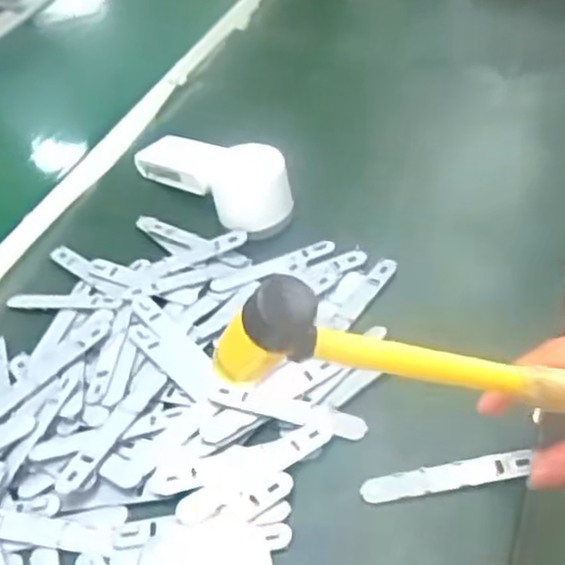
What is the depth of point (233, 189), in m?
0.569
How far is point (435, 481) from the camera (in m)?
0.387
